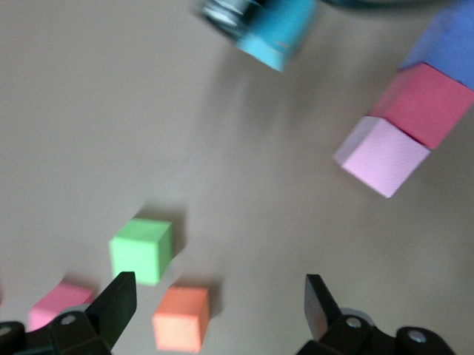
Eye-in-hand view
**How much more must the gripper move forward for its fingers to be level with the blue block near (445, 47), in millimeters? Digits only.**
111

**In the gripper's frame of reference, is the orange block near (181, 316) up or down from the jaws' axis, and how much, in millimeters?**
141 down

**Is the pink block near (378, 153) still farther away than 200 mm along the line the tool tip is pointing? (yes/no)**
No

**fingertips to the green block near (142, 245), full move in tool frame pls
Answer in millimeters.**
110 left, 35 down, 187 forward

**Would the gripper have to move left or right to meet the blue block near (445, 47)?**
right

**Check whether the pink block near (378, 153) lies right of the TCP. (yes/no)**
Yes

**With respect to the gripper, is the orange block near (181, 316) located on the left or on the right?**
left

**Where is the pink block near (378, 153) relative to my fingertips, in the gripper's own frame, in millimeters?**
152 right, 78 up, 136 forward

